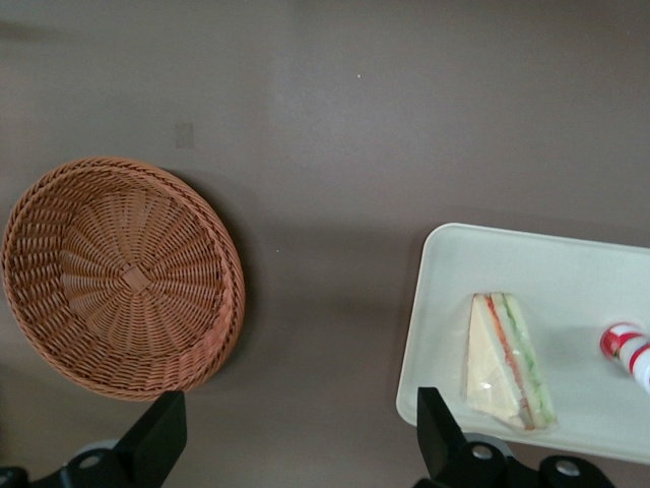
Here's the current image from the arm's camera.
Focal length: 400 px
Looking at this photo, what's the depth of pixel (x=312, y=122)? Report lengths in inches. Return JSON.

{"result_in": 17.7}

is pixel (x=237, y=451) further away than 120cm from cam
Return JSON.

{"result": false}

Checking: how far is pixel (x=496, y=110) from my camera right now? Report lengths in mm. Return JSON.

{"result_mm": 429}

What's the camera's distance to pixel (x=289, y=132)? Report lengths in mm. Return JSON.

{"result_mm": 455}

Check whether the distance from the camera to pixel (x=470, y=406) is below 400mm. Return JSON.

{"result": false}

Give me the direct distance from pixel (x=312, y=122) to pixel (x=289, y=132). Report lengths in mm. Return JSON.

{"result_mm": 28}

